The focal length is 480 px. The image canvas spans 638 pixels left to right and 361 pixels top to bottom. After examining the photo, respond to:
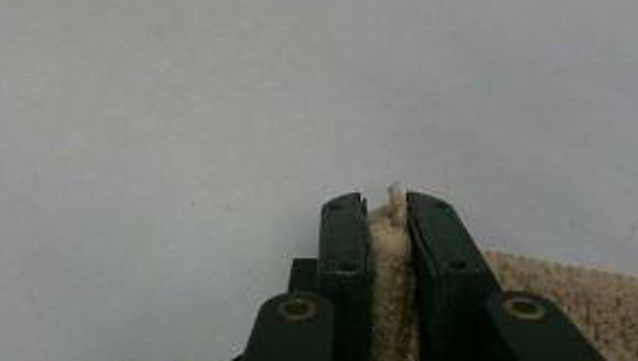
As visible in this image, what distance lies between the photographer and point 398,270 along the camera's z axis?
0.085m

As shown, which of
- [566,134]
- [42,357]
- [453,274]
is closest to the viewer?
[453,274]

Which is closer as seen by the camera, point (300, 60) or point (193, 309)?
point (193, 309)

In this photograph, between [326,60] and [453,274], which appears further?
[326,60]

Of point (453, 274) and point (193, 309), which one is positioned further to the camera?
point (193, 309)

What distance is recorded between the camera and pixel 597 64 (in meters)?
0.143

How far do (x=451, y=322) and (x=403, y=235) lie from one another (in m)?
0.022

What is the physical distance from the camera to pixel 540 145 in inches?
5.18

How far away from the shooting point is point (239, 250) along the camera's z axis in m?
0.118

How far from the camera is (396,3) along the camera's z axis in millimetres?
148

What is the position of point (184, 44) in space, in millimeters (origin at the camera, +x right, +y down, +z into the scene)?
(-38, -39, 139)

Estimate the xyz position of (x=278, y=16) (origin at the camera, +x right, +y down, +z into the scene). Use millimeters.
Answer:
(-12, -49, 144)

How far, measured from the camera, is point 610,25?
14.8 cm

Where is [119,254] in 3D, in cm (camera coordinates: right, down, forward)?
(-4.8, 1.8, 11.6)

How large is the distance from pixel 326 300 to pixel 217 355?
0.169 ft

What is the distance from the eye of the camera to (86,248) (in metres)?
0.117

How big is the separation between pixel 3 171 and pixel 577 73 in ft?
0.531

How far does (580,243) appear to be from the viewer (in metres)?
0.121

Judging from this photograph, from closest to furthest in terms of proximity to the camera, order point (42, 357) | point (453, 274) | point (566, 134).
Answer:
point (453, 274), point (42, 357), point (566, 134)

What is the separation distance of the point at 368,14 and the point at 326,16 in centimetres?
1.3

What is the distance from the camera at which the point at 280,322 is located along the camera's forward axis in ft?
0.212

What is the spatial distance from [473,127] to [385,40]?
3.7 cm

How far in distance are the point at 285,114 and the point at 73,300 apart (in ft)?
0.228
